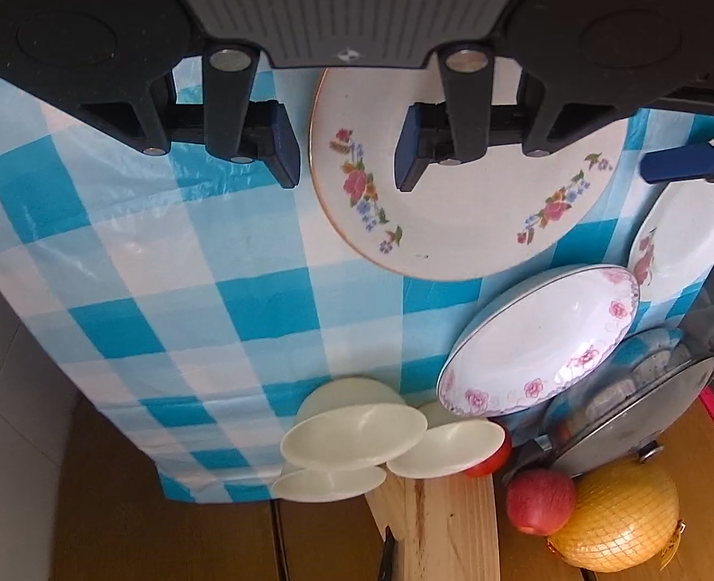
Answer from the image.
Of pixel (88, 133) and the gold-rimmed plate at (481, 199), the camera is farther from the gold-rimmed plate at (481, 199).
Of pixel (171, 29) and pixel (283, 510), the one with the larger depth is pixel (283, 510).
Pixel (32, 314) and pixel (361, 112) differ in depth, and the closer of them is pixel (361, 112).
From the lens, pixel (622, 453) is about 37.6 centimeters away.
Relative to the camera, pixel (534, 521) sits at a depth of 34.6 centimeters.
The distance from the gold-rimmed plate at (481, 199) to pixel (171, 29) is 19.2 centimeters.
